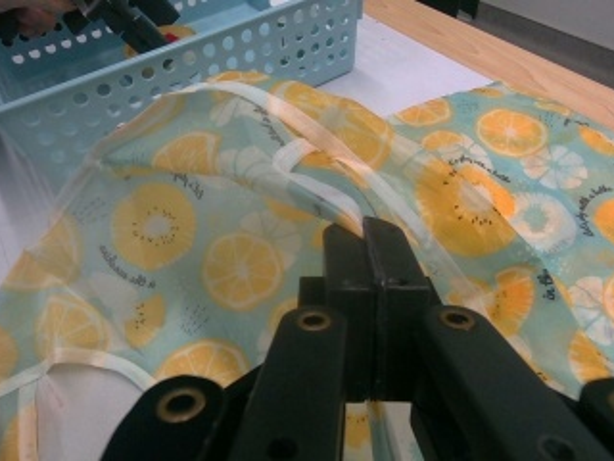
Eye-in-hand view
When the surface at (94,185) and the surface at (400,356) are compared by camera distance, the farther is the surface at (94,185).
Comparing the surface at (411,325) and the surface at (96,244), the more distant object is the surface at (96,244).
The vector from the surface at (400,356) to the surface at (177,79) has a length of 11 inches.
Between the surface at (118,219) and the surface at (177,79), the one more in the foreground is the surface at (118,219).
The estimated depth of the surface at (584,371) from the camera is 7 inches.
